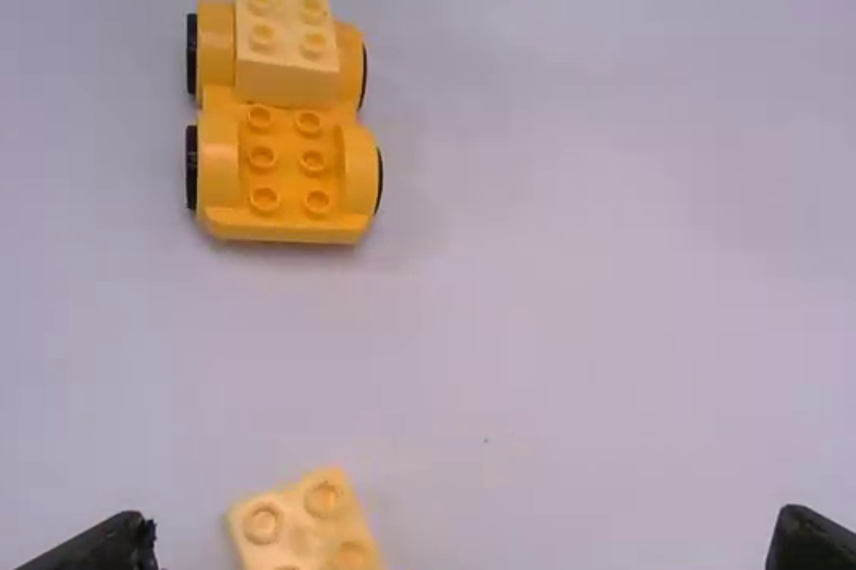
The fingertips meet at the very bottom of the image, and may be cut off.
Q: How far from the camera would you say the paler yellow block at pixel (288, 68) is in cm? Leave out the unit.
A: 20.0
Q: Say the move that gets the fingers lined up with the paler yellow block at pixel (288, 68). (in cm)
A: 5.6 to the left and 5.6 up
